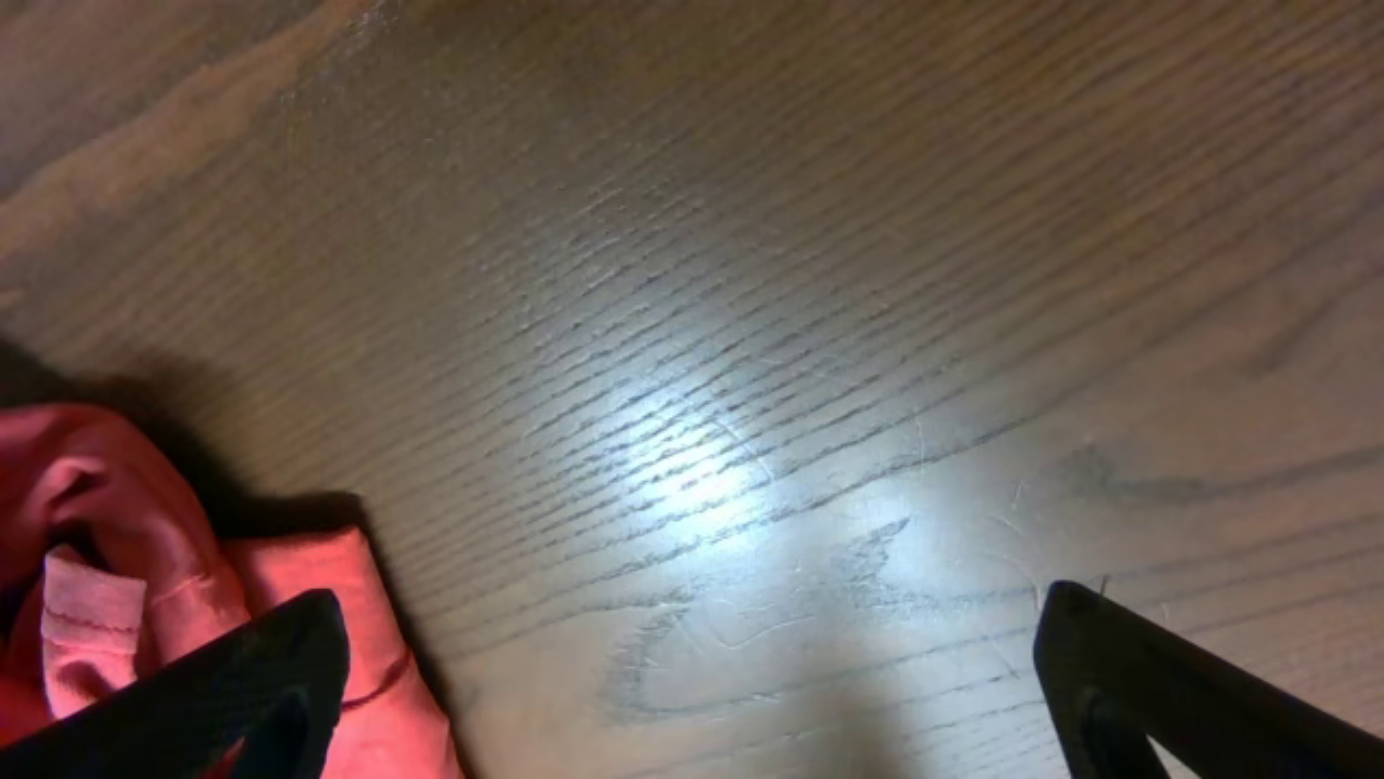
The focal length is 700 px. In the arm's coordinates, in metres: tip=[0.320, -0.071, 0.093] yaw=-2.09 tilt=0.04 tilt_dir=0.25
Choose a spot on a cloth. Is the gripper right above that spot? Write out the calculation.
Cloth: at (126, 604)
Where the gripper would land: (699, 364)
Offset right in the image ≈ -0.153 m
Offset up in the image ≈ -0.057 m
Image right, in the arm's axes = (cos(yaw), sin(yaw)) = (cos(-2.09), sin(-2.09)) = (-0.496, -0.868)
Image up, in the arm's axes = (-sin(yaw), cos(yaw)) = (0.868, -0.496)
Move = offset right × image right + offset up × image up = -0.153 × (-0.496, -0.868) + (-0.057) × (0.868, -0.496) = (0.026, 0.161) m
New position = tip + move = (0.320, -0.071) + (0.026, 0.161) = (0.346, 0.090) m
Distance to move = √(0.026² + 0.161²) = 0.163 m
Lined up (within 0.02 m)? 0.163 ≥ 0.02, so no
